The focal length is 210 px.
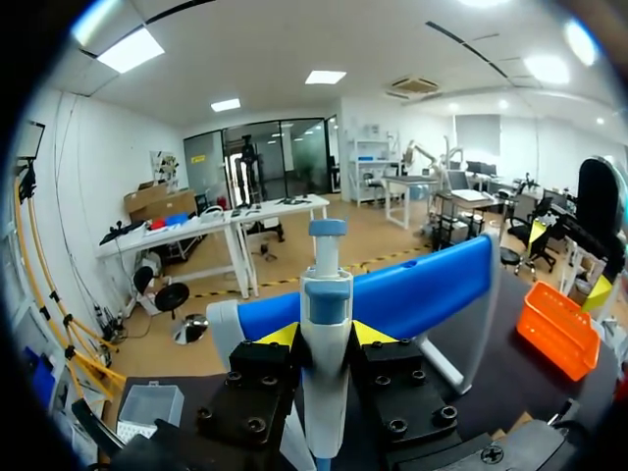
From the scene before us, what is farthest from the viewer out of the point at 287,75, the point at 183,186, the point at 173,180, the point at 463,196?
the point at 183,186

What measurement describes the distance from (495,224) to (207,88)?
5.574 meters

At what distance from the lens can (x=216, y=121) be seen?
427.0 centimetres

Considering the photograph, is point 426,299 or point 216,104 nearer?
point 426,299

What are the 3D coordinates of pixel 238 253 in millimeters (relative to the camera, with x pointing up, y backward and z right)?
(-74, -1821, -786)

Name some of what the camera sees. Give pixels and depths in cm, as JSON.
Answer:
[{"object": "blue bar", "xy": [411, 294], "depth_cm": 15.4}, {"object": "pipette", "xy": [326, 294], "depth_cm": 9.5}]

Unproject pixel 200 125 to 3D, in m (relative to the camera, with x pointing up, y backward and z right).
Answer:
(3.225, -4.152, -3.288)

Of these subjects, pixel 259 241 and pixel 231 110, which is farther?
pixel 231 110

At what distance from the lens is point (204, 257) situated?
8.635 feet

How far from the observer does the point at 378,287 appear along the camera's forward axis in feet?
0.477

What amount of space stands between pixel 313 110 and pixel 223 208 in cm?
372.1

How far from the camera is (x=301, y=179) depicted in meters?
5.644

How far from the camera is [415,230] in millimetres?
2948

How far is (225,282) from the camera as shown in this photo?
2051mm

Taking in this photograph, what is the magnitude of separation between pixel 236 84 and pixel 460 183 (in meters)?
3.626

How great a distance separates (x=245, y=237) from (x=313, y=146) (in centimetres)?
437.2

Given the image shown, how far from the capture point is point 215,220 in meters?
1.465

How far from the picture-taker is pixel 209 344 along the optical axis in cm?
127.1
